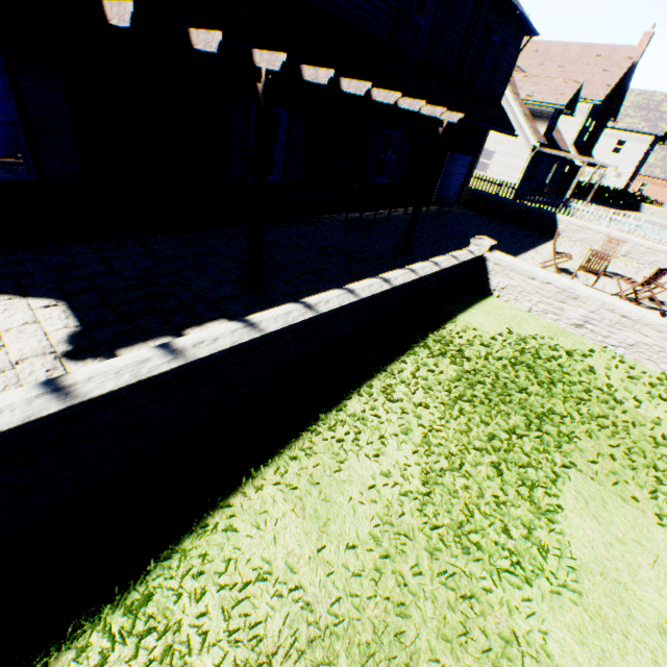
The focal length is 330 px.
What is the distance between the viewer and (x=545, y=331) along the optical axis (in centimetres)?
667

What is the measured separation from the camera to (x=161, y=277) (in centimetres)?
549

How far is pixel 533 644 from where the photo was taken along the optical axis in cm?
259

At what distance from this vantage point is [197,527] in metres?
2.92

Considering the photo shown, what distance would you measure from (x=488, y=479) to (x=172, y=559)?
125 inches

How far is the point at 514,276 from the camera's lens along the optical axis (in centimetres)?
732

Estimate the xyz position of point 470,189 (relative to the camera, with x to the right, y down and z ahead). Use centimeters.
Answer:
(685, -722, 1667)

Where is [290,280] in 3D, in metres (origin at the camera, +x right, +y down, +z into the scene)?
(-0.82, -0.99, 6.29)

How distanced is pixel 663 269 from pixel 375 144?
8.40 metres

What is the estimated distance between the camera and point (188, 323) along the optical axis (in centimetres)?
461

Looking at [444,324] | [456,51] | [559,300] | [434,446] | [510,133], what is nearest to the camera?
[434,446]

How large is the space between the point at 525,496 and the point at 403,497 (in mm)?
1361

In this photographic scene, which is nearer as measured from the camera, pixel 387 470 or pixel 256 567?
pixel 256 567

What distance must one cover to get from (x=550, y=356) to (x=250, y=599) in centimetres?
573

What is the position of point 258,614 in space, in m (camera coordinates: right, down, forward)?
(-0.56, 2.13, 2.52)

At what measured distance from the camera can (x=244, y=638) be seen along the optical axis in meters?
2.41

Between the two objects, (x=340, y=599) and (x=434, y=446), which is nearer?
(x=340, y=599)

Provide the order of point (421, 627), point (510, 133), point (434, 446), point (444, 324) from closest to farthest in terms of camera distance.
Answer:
point (421, 627)
point (434, 446)
point (444, 324)
point (510, 133)

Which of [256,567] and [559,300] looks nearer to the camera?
[256,567]

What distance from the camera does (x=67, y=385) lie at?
238 cm

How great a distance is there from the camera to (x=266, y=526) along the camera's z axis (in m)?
2.95

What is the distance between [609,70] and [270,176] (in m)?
33.6

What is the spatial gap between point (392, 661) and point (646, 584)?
8.28 feet
